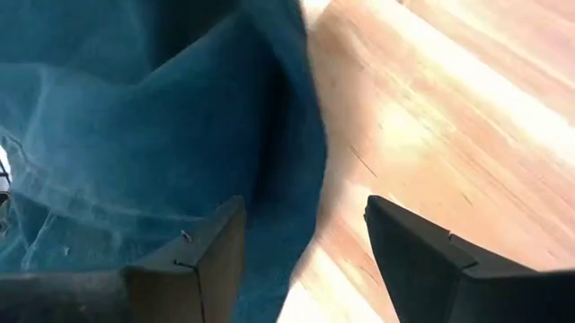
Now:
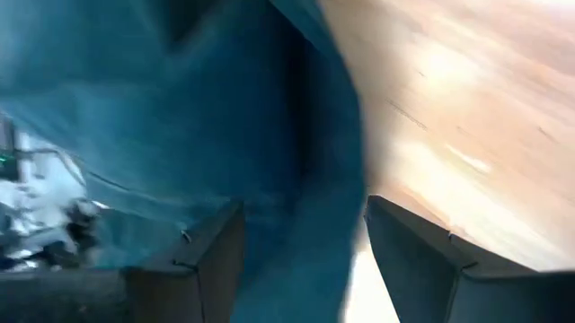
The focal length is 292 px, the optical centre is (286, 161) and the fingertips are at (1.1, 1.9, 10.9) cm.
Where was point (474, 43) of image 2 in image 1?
[425, 111]
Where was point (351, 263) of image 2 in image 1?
[285, 291]
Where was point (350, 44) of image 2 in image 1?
[326, 86]
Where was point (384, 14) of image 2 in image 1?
[357, 67]
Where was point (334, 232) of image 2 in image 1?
[276, 263]
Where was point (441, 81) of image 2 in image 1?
[395, 137]
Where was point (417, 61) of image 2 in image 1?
[378, 114]
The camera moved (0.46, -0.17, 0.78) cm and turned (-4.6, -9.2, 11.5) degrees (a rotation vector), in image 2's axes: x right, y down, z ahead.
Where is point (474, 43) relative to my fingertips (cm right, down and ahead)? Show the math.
Match in image 1: (425, 111)
Lens distortion: small
Without the rotation = (425, 111) rotated by (4.6, 9.2, -11.5) degrees = (474, 45)
Disparity in y = 45 - 43 = 2 px, too small to triangulate
Depth: about 12.5 cm
Right of the camera: about 8.2 cm
Down from the camera: about -5.2 cm
Offset = (right, down, depth) - fingertips = (8.2, -5.2, 12.5) - (1.1, 1.9, 10.9) = (7.1, -7.1, 1.6) cm
If I closed now, would that point be between the fingertips? no
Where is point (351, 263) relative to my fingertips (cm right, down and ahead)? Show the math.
Match in image 1: (285, 291)
Lens distortion: small
Without the rotation = (285, 291) rotated by (4.6, 9.2, -11.5) degrees = (355, 259)
Disparity in x = 355 - 351 = 4 px, too small to triangulate
Depth: about 18.8 cm
Right of the camera = (x - centre x) * depth / focal length = (351 - 286) * 18.8 / 292 = 4.2 cm
Down from the camera = (y - centre y) * depth / focal length = (263 - 161) * 18.8 / 292 = 6.6 cm
Offset = (right, down, depth) - fingertips = (4.2, 6.6, 18.8) - (1.1, 1.9, 10.9) = (3.1, 4.7, 7.9) cm
If I closed now, would that point be between the fingertips? no
